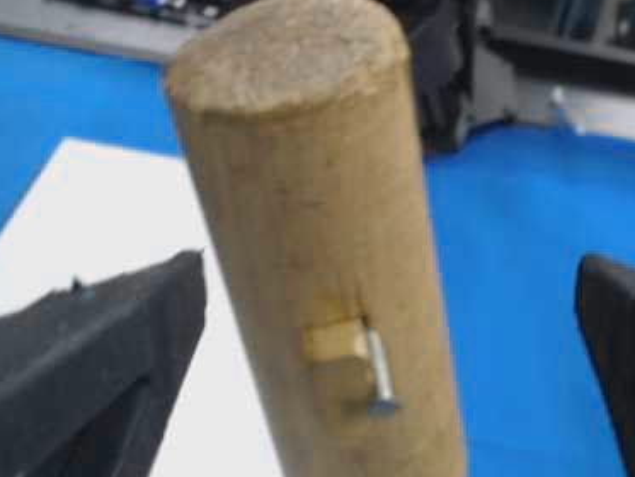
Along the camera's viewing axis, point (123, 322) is 131 mm out.
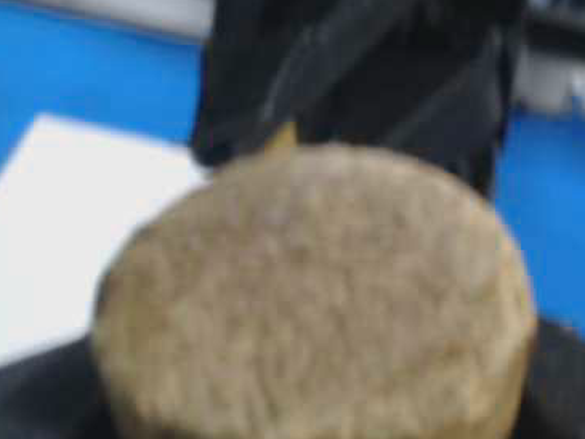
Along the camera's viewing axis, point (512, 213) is 613 mm out.
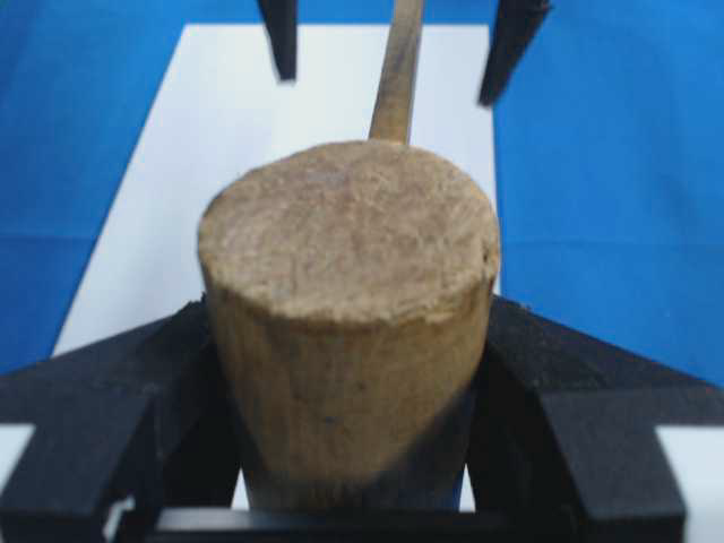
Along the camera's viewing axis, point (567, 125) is 458 mm out.
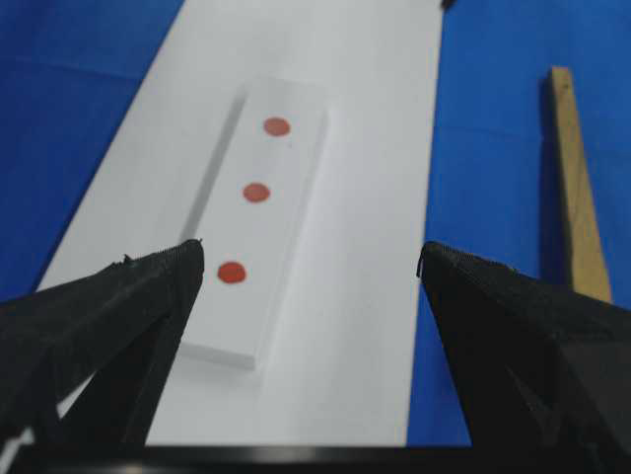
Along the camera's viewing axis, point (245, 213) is 401 mm out.
